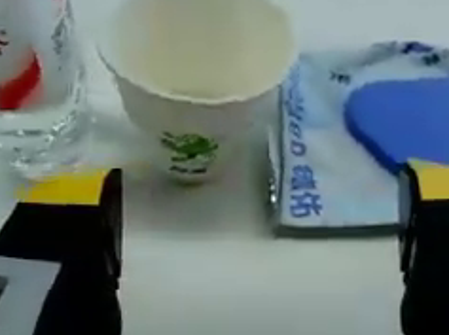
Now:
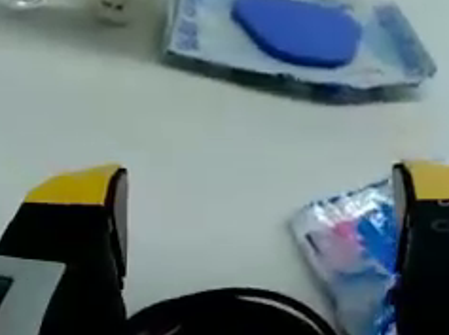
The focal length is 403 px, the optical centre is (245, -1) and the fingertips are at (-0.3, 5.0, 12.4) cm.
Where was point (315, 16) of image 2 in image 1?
[441, 97]
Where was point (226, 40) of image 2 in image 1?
[349, 177]
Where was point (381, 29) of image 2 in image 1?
out of view
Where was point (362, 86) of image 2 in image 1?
out of view
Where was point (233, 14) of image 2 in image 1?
[348, 125]
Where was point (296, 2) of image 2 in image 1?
[416, 83]
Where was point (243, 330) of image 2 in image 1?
out of view
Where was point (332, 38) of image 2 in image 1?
out of view
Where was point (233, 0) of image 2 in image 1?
[344, 103]
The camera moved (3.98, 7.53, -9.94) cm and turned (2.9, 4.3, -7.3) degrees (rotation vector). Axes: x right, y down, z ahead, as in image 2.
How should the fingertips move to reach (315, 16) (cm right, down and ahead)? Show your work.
In image 1: (441, 97)
Lens distortion: too large to triangulate
Estimated depth ≈ 33.4 cm
Right of the camera = (x − centre x) × depth / focal length = (315 − 245) × 33.4 / 403 = 5.8 cm
Down from the camera = (y − centre y) × depth / focal length = (16 − (-1)) × 33.4 / 403 = 1.4 cm
Offset = (right, down, depth) − fingertips = (5.8, 1.4, 33.4) − (-0.3, 5.0, 12.4) = (6.1, -3.6, 21.0) cm
Would the fingertips close on that exact spot? no
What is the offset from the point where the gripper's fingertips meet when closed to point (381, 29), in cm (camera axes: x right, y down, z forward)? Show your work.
In image 1: out of view, so can't triangulate
Estimated depth ≈ 34.5 cm
Right of the camera ≈ 12.2 cm
Down from the camera ≈ 2.7 cm
Offset = (right, down, depth) − fingertips = (12.2, 2.7, 34.5) − (-0.3, 5.0, 12.4) = (12.5, -2.3, 22.1) cm
Would the fingertips close on that exact spot? no
